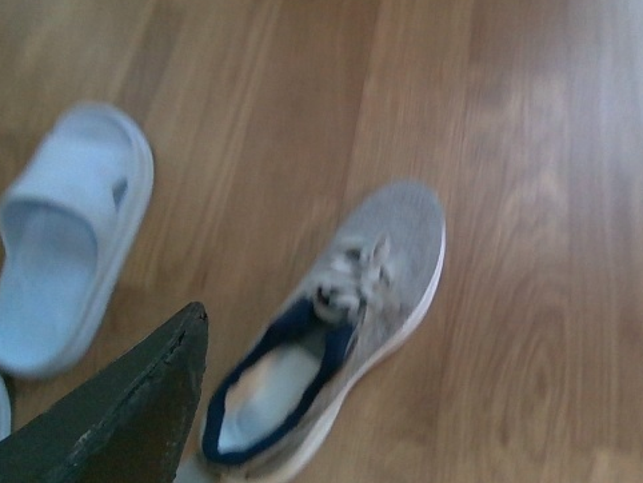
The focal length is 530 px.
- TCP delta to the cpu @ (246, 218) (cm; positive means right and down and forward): Not in view.
- floor sneaker pixel: (339, 330)
